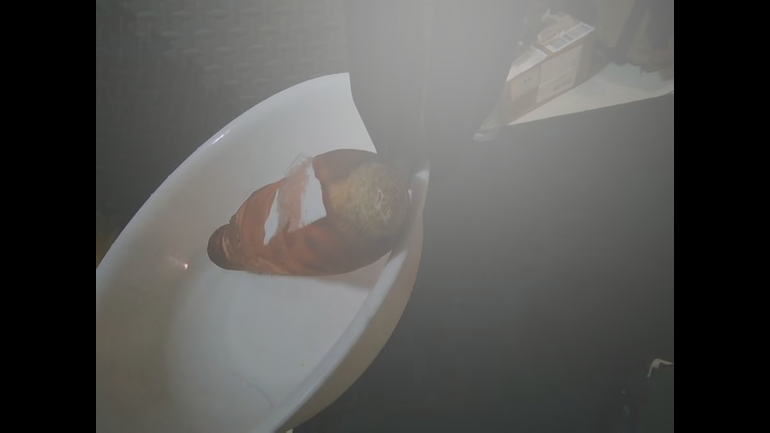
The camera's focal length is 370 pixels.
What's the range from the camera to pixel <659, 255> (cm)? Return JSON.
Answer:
{"answer_cm": 43.0}
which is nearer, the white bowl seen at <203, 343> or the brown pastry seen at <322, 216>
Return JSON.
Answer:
{"answer": "brown pastry"}
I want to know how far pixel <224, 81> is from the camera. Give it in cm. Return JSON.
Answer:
{"answer_cm": 53.5}
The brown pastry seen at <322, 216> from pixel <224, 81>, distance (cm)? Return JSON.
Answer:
{"answer_cm": 52.9}
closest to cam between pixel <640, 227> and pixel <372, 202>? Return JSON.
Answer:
{"answer": "pixel <372, 202>"}
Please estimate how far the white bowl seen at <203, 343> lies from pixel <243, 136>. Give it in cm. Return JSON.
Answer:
{"answer_cm": 9.8}
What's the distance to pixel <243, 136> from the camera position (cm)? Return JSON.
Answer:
{"answer_cm": 18.1}
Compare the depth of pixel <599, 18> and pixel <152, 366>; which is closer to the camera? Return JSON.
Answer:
{"answer": "pixel <152, 366>"}
